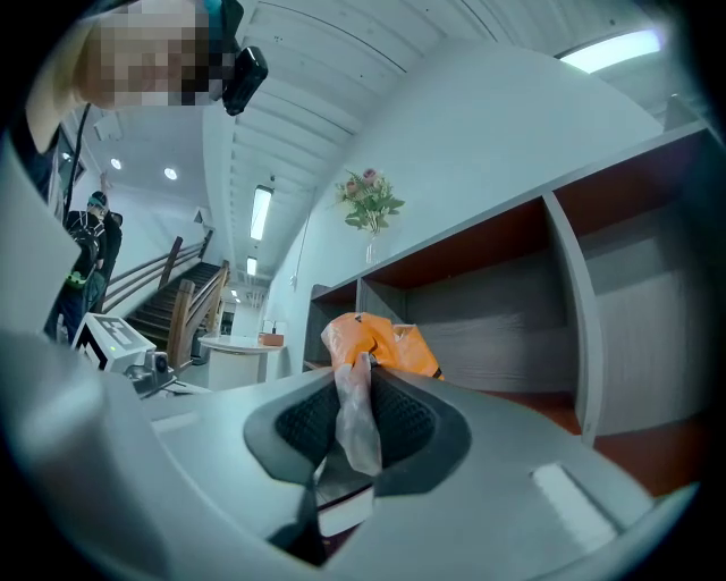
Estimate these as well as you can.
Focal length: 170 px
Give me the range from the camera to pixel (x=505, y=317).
8.6 inches
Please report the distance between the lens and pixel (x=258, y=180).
69.9 inches
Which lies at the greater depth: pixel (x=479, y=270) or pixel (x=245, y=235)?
pixel (x=245, y=235)
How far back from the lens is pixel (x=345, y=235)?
32.4 inches
